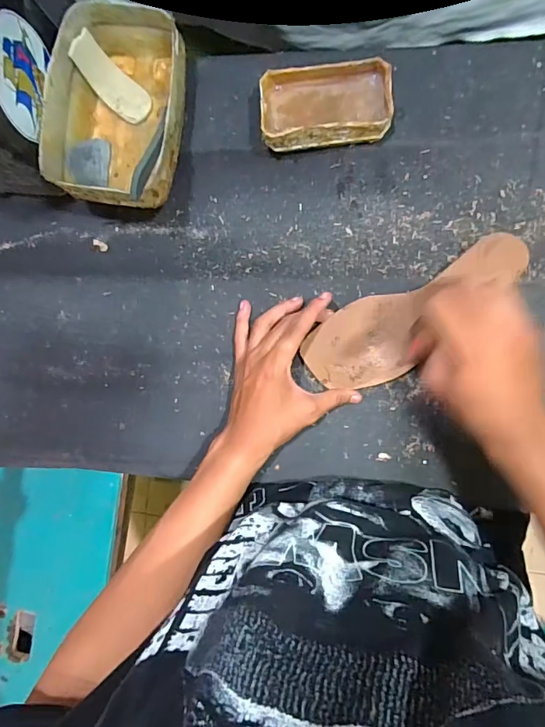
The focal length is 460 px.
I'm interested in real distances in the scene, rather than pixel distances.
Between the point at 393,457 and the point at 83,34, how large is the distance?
1.762 feet

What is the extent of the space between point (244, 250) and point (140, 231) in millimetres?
130

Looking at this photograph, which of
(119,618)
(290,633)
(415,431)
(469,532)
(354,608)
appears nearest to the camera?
(290,633)

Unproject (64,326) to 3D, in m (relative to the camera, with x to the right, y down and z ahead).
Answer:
(-0.237, -0.042, 0.520)

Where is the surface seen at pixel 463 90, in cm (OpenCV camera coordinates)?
(19.4, -27.7, 46.3)

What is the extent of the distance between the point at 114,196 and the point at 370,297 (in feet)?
0.914

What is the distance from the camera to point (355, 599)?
0.935ft

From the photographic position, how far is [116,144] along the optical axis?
0.507m

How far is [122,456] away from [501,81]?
55.9 centimetres

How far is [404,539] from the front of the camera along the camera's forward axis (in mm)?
341

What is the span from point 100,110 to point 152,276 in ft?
0.623

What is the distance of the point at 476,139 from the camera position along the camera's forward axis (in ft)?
1.532

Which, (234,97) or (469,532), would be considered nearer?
(469,532)

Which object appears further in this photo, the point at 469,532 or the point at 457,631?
the point at 469,532

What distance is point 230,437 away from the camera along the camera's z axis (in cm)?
43.9

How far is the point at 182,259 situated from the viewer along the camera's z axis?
1.713 ft

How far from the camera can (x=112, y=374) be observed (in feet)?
1.691

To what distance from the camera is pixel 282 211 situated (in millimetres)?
519

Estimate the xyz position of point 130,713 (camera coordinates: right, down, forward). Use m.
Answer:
(-0.068, 0.167, 0.217)

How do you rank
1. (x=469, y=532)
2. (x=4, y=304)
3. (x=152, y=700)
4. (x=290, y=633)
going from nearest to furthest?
(x=152, y=700), (x=290, y=633), (x=469, y=532), (x=4, y=304)

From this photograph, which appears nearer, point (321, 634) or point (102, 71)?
point (321, 634)

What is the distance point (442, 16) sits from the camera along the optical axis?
0.683 m

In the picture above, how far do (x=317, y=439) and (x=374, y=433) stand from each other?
5.9 centimetres
